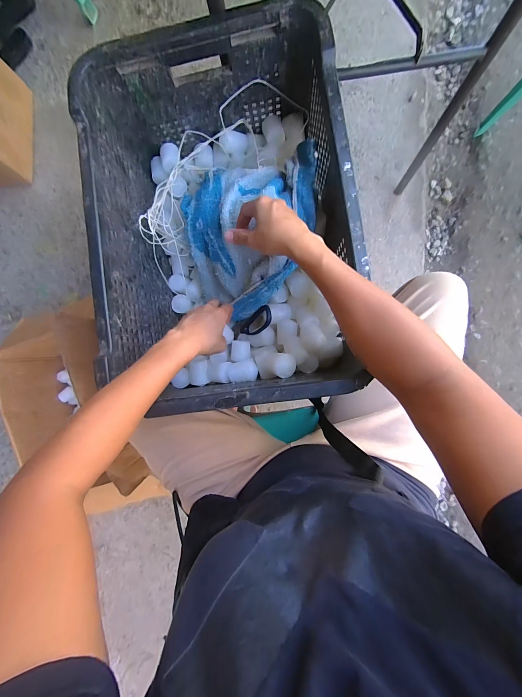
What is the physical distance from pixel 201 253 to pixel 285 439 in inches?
15.28

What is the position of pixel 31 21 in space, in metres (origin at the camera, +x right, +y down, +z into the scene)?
(-0.863, -1.229, 1.073)

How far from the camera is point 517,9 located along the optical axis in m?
0.443

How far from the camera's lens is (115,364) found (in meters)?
0.398

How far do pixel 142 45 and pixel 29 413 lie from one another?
91.4 centimetres

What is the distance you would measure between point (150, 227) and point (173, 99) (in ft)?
0.676

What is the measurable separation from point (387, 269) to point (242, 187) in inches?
24.59

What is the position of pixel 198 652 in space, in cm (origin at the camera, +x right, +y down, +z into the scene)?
(-3.8, 18.6, 17.4)

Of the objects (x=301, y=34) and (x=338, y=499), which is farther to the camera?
(x=301, y=34)

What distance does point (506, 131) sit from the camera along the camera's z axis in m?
0.911

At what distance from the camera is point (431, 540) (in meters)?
0.192

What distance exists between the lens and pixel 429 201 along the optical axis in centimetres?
94.0

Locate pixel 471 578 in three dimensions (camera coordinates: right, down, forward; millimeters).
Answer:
(122, 134, 166)

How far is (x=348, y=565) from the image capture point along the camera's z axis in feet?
0.677

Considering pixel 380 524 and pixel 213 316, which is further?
pixel 213 316

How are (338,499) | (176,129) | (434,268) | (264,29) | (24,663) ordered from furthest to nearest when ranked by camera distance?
1. (434,268)
2. (176,129)
3. (264,29)
4. (338,499)
5. (24,663)

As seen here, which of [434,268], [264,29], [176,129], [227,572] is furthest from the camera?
[434,268]

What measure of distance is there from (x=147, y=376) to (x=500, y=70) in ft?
4.729

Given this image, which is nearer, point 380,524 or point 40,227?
point 380,524

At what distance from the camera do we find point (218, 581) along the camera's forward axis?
21.0 cm

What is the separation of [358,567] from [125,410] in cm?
25.6

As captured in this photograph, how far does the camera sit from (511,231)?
900 millimetres

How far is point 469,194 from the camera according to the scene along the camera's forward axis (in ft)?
3.026
